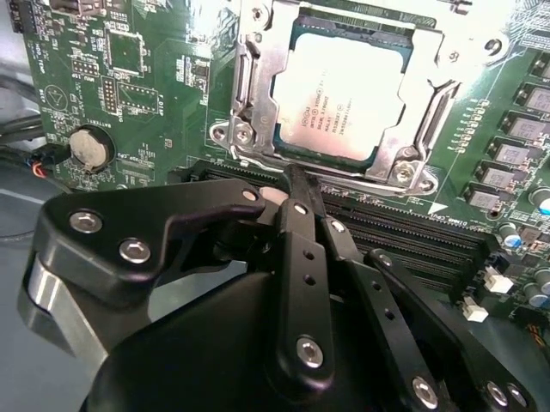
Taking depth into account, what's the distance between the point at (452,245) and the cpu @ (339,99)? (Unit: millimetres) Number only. 88
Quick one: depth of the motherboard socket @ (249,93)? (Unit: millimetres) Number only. 138
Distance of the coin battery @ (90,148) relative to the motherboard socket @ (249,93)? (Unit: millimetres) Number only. 90
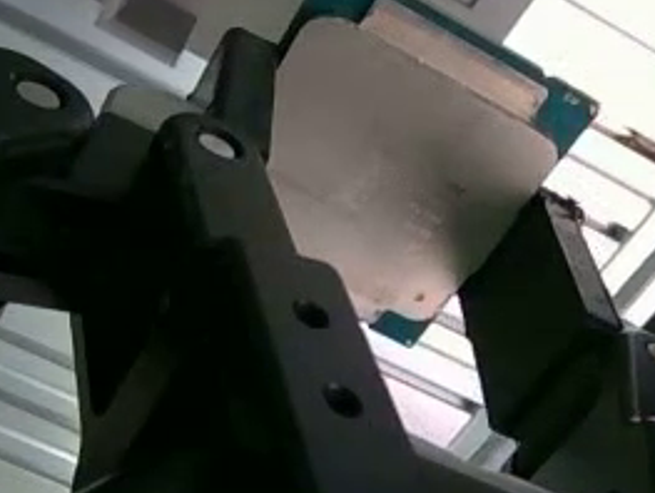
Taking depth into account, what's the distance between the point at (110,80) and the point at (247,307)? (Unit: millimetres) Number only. 344
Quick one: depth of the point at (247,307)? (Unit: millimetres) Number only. 83
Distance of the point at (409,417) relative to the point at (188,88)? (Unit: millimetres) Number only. 204
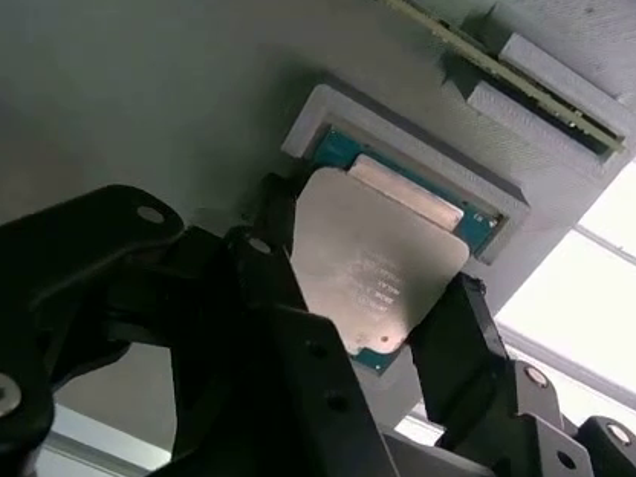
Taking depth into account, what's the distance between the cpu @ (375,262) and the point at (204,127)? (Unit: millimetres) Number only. 53
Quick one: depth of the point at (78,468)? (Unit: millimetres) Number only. 215
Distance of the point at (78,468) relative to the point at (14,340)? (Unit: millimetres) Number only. 171
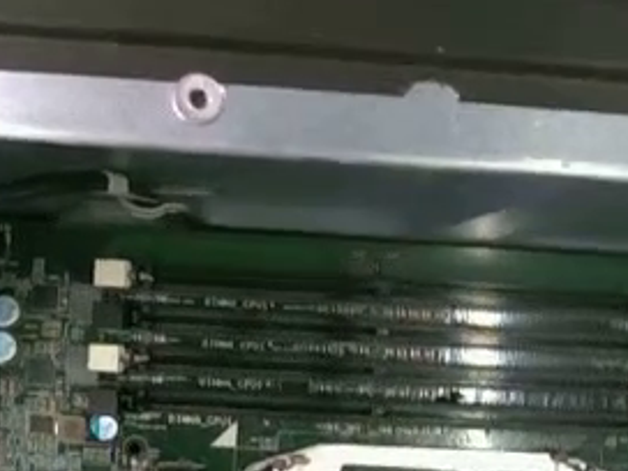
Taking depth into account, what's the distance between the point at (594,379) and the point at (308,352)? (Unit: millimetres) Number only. 77
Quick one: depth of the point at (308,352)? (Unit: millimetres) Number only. 241
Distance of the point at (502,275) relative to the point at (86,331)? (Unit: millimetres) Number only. 111
